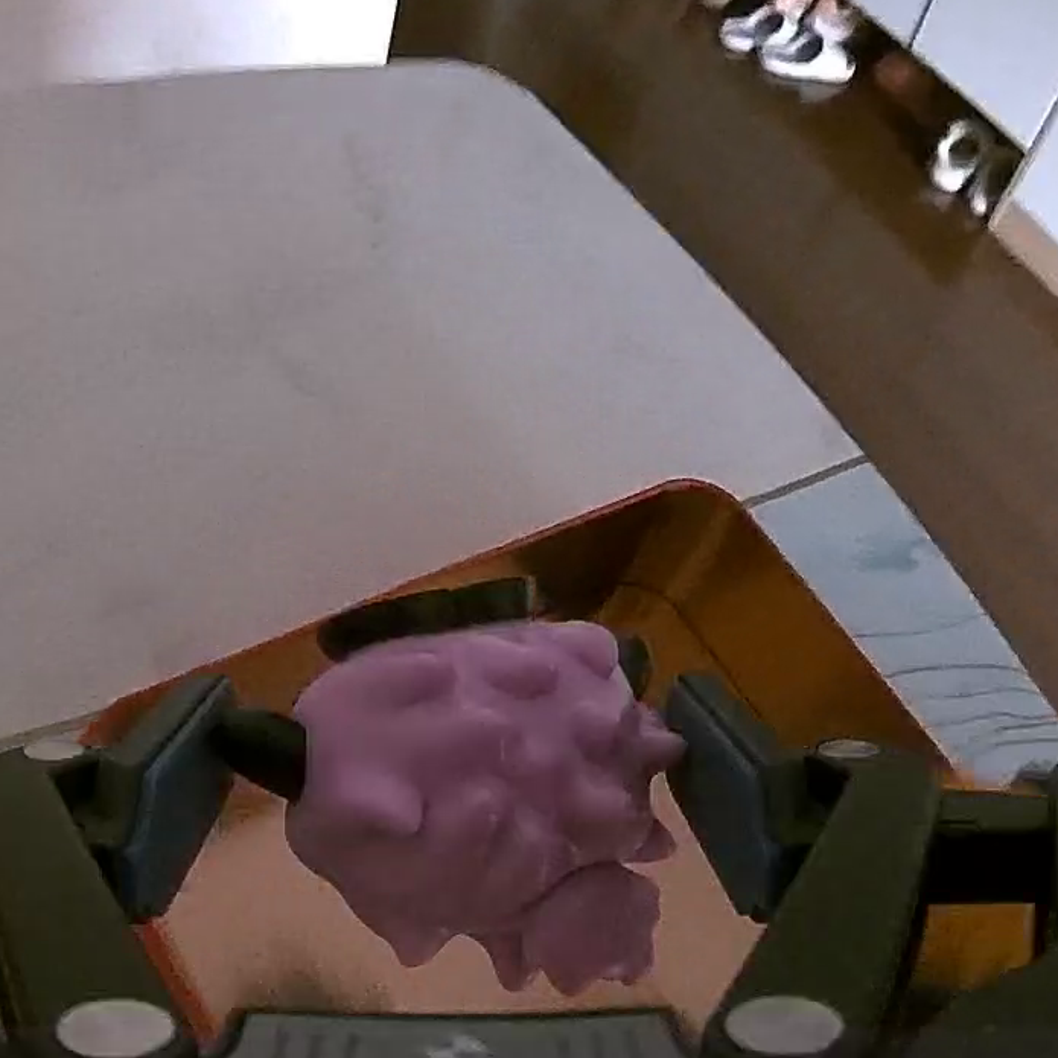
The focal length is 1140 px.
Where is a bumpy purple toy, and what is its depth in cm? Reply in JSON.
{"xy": [487, 801], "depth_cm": 13.0}
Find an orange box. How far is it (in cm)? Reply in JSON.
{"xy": [784, 611], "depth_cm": 28.4}
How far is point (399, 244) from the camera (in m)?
0.437
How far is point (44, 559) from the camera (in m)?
0.315
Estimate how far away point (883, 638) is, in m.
0.354
